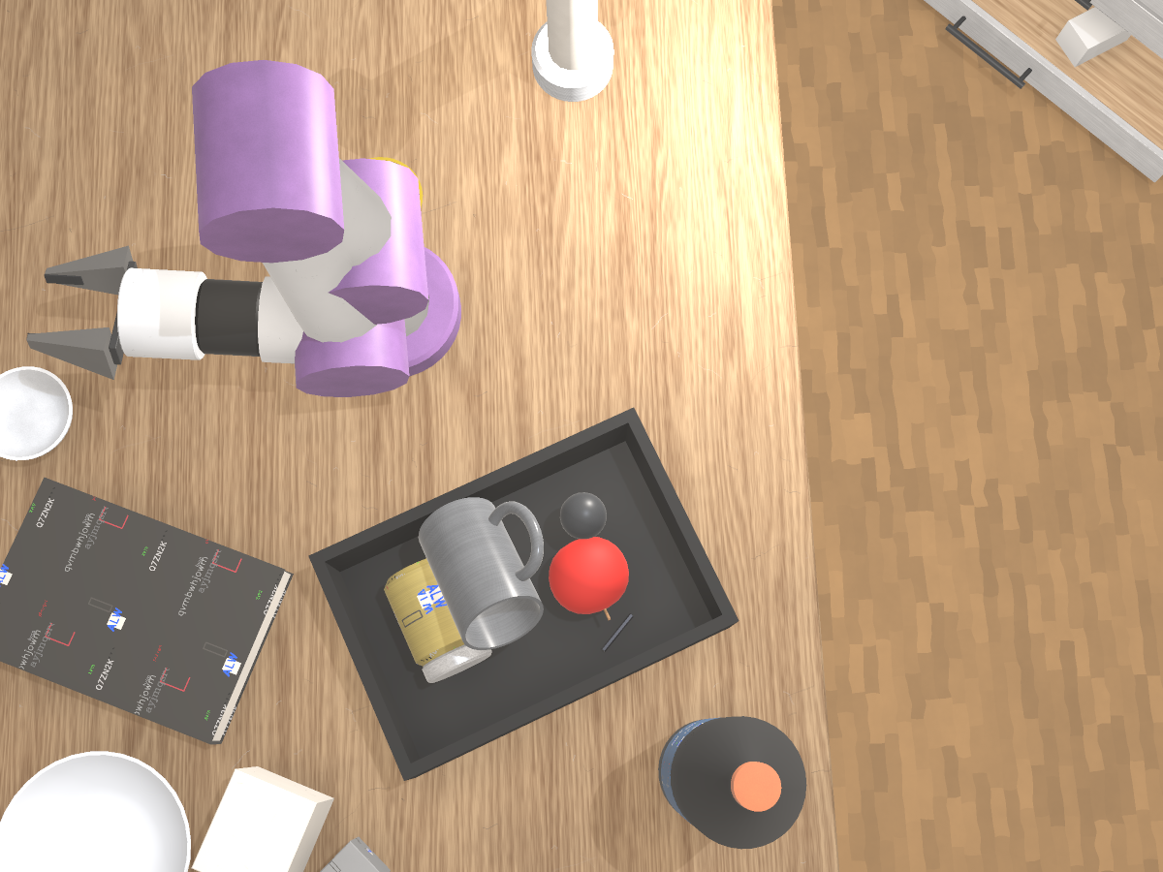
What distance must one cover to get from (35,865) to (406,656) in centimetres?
35.1

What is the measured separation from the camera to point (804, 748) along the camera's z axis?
112.5 centimetres

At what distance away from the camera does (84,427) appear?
1.187 m

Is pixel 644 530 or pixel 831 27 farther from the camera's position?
pixel 831 27

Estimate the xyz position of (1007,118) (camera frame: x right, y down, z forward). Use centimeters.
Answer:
(68.5, -51.0, 210.3)

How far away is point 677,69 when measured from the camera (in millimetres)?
1265

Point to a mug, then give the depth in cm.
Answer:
[484,570], 102.2 cm

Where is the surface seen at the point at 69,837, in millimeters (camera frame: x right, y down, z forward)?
(-433, 339, 1105)

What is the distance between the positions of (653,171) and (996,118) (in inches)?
42.54

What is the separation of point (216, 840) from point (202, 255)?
52.9 cm

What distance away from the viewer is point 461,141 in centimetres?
124.9

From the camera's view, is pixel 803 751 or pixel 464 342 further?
pixel 464 342

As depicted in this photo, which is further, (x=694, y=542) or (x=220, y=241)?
(x=694, y=542)

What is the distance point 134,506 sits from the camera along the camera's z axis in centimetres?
117.1

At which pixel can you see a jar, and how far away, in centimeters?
(428, 623), 108.2 centimeters

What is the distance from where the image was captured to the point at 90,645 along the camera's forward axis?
3.641 ft

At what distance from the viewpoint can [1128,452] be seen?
6.503 ft

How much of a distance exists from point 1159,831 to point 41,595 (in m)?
1.544

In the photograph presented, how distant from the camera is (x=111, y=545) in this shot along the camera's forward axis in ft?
3.703
